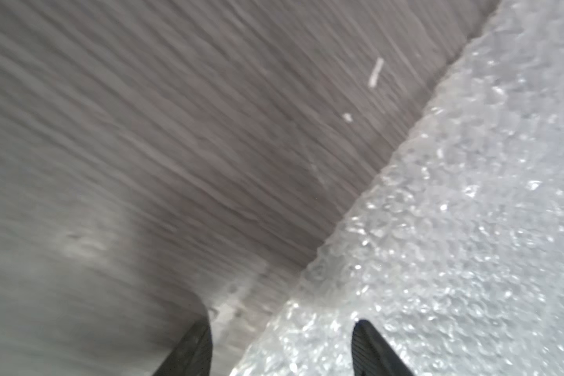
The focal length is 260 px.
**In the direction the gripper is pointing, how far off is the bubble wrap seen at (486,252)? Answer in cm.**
3.7

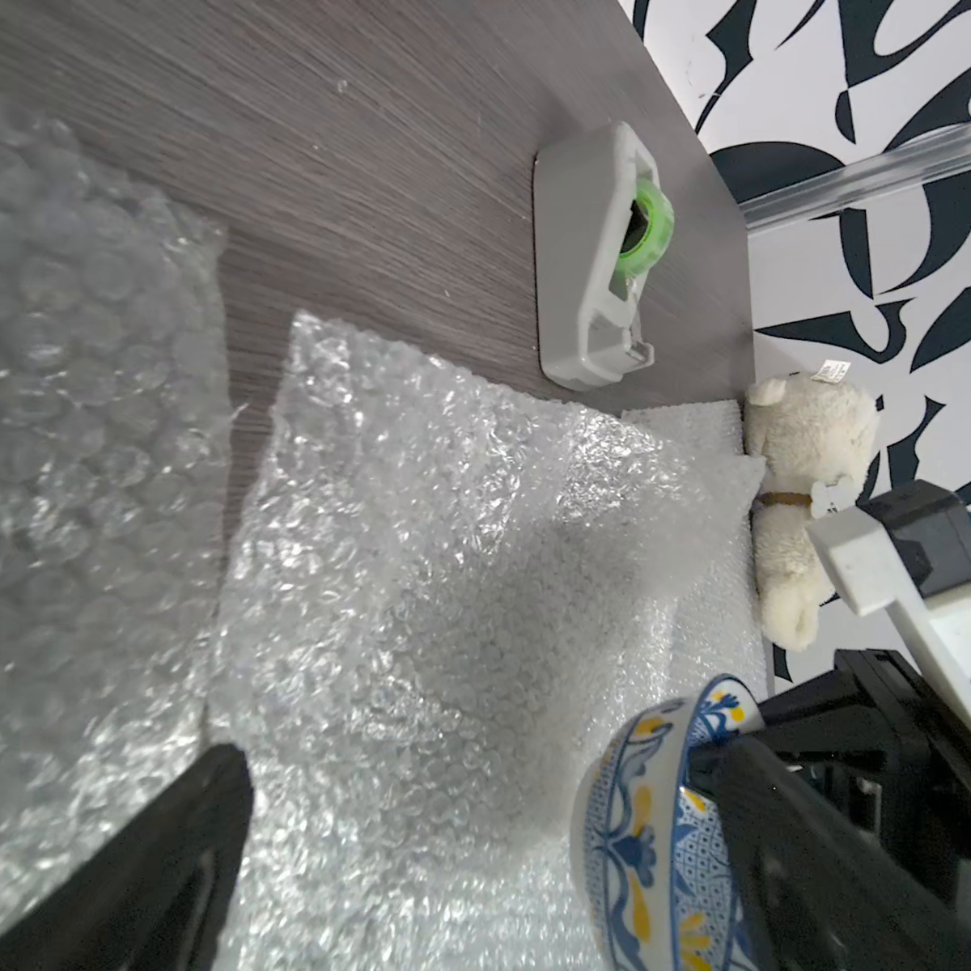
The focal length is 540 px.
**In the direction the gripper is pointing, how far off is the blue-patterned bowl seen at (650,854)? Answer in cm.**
3.3

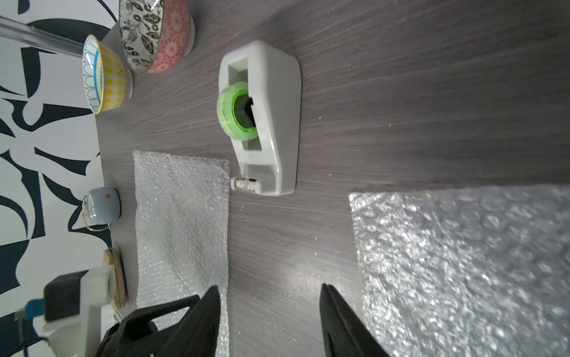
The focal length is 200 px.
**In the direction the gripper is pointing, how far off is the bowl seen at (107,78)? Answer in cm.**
30.4

